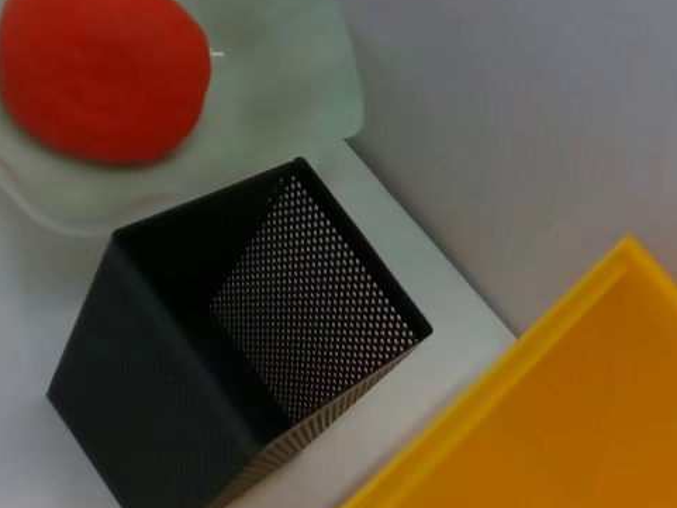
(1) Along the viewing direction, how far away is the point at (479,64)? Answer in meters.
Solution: about 0.388 m
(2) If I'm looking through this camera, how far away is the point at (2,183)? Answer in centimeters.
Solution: about 34.8 cm
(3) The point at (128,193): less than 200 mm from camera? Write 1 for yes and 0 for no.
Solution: 0
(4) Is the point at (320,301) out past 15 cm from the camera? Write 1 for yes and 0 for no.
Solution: 1
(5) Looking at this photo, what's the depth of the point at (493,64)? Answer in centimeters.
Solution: about 38.3 cm
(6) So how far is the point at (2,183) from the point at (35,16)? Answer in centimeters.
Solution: about 6.7 cm
